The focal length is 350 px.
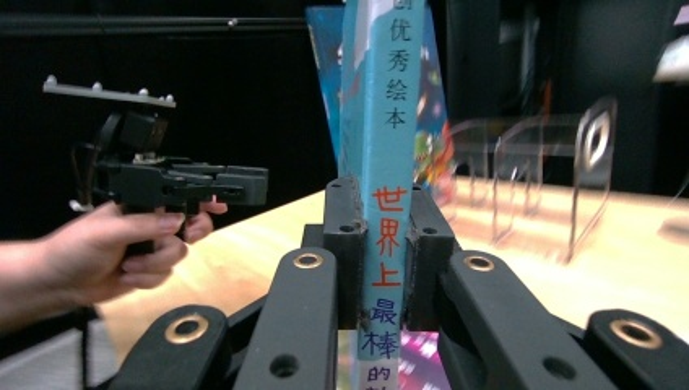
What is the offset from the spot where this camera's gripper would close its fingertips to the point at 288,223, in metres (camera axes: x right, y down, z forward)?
(-0.100, 0.041, 0.474)

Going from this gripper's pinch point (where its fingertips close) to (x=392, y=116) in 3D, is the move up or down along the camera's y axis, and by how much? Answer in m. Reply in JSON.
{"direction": "up", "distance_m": 0.024}

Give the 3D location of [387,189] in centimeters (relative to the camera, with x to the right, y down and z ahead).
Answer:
(1.0, -0.1, 8.0)

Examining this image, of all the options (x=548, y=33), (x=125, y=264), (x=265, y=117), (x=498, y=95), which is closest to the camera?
(x=125, y=264)

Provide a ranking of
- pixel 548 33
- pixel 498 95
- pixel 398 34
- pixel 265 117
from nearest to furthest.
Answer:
pixel 398 34 → pixel 265 117 → pixel 498 95 → pixel 548 33

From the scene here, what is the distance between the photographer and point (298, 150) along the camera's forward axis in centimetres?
145.0

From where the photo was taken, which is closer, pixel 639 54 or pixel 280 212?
pixel 280 212

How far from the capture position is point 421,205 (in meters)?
0.093

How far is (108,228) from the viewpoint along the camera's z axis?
0.280 meters

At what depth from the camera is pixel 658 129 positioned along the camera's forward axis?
1.325 metres

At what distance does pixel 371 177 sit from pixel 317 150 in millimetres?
1489

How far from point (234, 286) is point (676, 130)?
5.849 ft

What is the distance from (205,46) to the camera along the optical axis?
1.109 meters

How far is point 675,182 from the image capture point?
1500mm

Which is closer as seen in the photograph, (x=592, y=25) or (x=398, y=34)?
(x=398, y=34)

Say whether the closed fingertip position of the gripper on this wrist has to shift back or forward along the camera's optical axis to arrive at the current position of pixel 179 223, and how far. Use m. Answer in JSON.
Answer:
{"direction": "forward", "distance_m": 0.191}

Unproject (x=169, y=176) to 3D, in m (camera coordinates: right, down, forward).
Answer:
(-0.132, -0.014, 0.268)

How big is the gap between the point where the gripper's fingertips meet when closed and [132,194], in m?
0.231

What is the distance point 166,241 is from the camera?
0.317 metres

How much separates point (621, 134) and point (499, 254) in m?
1.506

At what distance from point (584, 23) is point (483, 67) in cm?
55.2

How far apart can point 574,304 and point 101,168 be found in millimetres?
400

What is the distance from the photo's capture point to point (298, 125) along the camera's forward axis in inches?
55.91

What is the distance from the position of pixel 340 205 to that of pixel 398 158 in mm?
22

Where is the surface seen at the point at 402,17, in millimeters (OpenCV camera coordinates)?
(12, -36, 72)

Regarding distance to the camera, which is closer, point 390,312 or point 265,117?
point 390,312

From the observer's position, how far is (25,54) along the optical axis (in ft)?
2.663
